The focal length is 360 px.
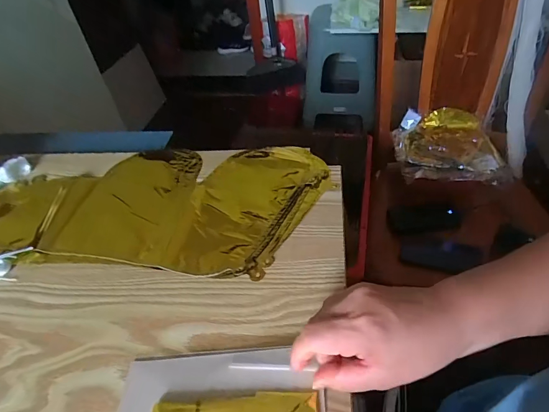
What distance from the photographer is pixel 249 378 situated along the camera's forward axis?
0.296m

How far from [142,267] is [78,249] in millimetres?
87

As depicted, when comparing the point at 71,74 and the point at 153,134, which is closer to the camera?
the point at 153,134

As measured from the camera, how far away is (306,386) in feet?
0.941

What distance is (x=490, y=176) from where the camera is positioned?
0.797 meters

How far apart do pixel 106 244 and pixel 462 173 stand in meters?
0.734

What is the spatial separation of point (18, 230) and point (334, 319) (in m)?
0.420

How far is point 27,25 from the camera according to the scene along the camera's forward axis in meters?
1.276

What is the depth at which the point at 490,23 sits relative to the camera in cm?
87.0

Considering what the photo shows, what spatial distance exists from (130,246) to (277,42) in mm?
1839

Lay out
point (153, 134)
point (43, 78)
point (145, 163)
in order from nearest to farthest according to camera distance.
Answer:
point (145, 163) < point (153, 134) < point (43, 78)

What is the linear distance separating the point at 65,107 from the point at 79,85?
0.101 metres

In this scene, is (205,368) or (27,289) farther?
(27,289)

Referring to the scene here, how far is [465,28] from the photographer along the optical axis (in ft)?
2.783

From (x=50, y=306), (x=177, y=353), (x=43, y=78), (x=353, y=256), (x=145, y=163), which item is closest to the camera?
(x=177, y=353)

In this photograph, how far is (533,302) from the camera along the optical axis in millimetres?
270

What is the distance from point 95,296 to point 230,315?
0.147 m

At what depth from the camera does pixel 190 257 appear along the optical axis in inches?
15.97

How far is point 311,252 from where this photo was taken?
0.388 metres

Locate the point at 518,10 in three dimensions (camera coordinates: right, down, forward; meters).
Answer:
(0.616, -0.491, 0.871)

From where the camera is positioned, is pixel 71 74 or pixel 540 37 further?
pixel 71 74

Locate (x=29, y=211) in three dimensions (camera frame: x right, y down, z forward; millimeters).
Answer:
(-314, 8, 496)

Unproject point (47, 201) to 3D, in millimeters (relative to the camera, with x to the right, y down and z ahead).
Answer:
(-298, -5, 506)
